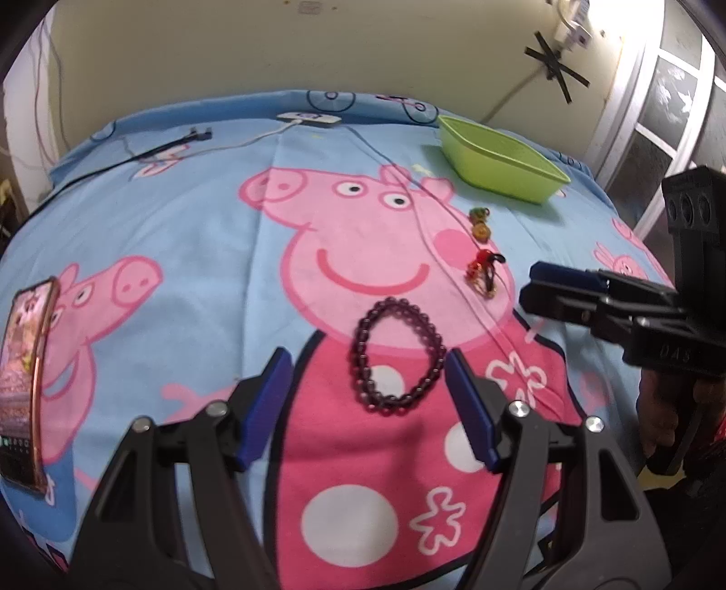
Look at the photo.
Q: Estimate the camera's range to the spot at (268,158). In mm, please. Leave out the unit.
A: 271
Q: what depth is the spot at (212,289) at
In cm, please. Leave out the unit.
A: 15.0
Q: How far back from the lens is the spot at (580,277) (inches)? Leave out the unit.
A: 5.7
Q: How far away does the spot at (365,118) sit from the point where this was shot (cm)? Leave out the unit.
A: 40.9
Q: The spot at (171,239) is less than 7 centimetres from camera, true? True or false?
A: False
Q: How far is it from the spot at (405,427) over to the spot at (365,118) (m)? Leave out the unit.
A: 0.454
